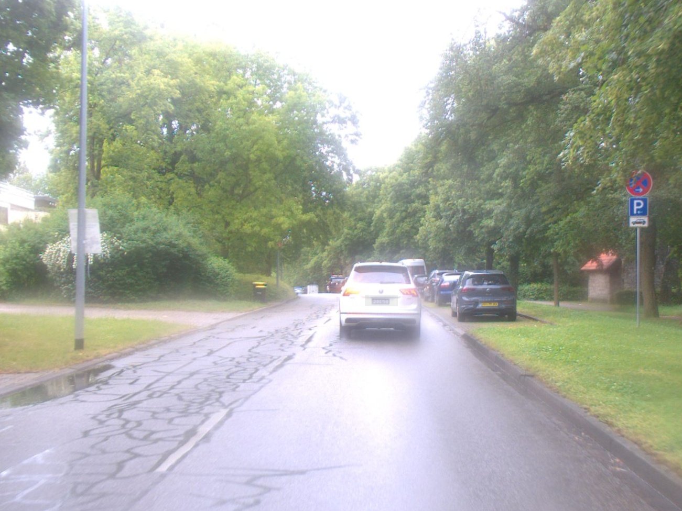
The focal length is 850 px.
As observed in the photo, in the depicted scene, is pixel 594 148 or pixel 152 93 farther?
pixel 152 93

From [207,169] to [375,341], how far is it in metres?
33.5

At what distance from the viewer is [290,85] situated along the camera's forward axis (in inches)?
1866

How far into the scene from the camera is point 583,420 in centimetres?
823

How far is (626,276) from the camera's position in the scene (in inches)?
2342

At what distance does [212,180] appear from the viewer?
4908 centimetres

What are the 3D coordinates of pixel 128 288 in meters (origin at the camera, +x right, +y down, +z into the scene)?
(-8.08, 1.20, 32.67)

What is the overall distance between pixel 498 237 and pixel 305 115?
13.4 metres

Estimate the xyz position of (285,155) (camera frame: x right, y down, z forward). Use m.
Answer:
(-2.87, -4.98, 44.55)

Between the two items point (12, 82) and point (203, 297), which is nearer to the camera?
point (12, 82)

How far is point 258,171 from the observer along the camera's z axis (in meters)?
43.7

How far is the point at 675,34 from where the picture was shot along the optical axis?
748 cm

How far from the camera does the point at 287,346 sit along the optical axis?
56.2ft

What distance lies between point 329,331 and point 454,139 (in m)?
8.12

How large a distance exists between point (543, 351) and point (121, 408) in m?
6.72

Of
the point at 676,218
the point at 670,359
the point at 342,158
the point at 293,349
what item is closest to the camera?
the point at 670,359

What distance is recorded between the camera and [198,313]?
30.5 m

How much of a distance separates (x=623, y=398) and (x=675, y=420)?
50.2 inches

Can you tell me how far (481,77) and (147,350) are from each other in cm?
1256

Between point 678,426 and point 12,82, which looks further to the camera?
point 12,82

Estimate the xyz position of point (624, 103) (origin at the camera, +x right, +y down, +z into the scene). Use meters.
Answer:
(3.08, -1.58, 9.08)

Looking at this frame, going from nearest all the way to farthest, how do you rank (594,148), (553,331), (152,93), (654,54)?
1. (654,54)
2. (594,148)
3. (553,331)
4. (152,93)

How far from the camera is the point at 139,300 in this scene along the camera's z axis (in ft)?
108
